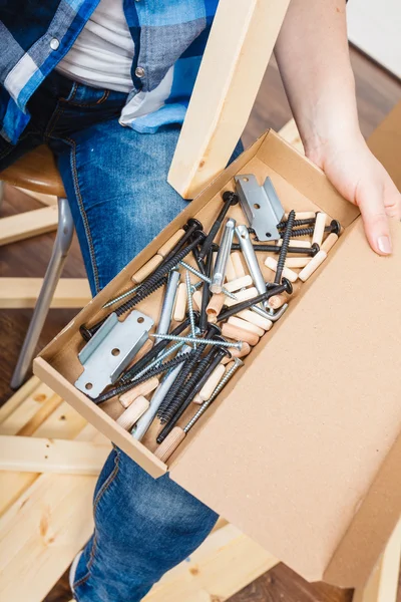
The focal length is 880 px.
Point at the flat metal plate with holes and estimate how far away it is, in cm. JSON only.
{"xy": [111, 351], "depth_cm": 85.6}
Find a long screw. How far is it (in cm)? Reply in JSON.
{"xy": [139, 379], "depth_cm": 85.5}
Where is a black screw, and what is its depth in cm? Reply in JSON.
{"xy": [192, 388], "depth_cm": 86.0}
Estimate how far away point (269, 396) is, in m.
0.795
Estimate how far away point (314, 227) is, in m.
0.971
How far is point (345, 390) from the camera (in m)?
0.812
